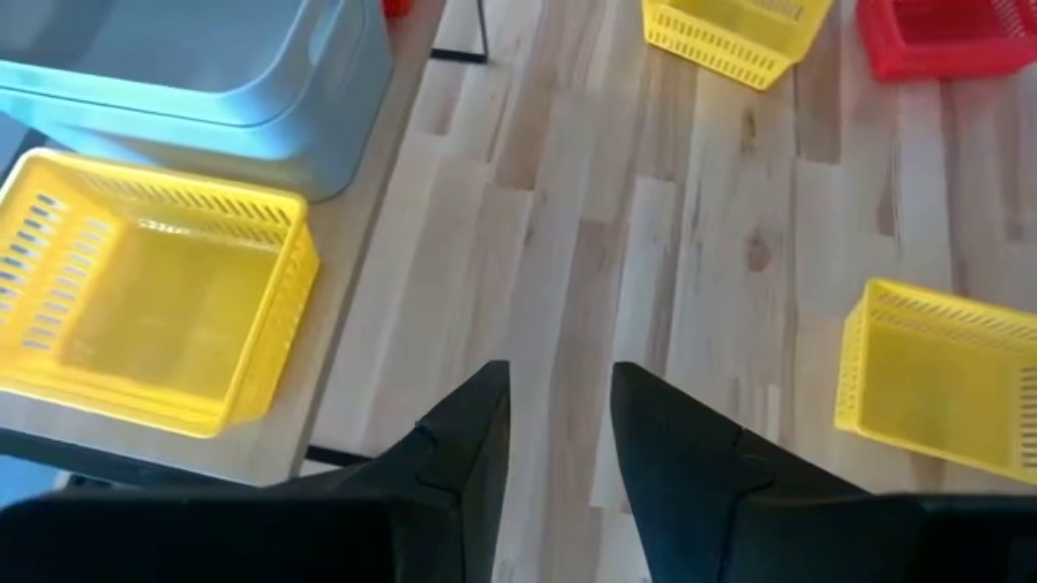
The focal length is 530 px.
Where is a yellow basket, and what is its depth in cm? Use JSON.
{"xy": [159, 259], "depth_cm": 29.7}
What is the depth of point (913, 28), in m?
0.508
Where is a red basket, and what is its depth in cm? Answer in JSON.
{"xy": [960, 49], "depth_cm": 44.6}
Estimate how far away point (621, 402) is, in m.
0.096
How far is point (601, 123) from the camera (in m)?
0.492
